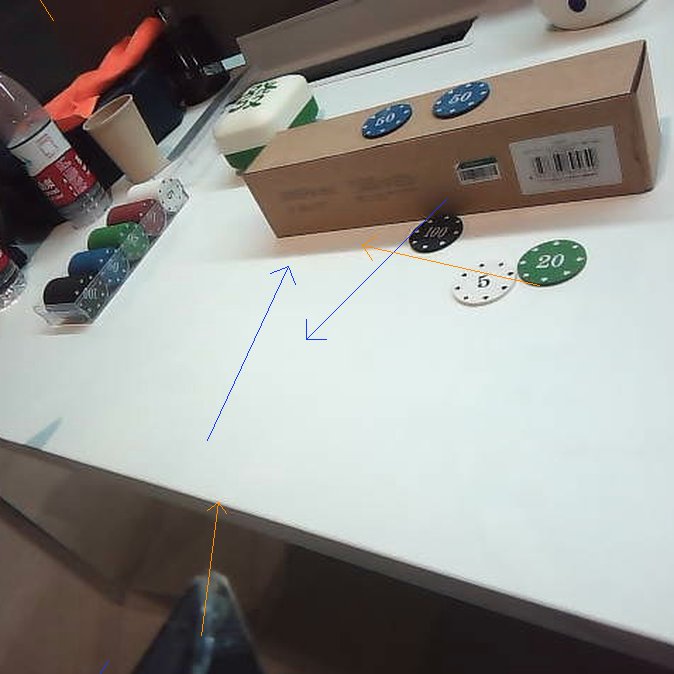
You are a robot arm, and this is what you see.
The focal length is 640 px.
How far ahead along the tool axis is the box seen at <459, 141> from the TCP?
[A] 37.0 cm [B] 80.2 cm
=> A
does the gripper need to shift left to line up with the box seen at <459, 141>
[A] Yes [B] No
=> B
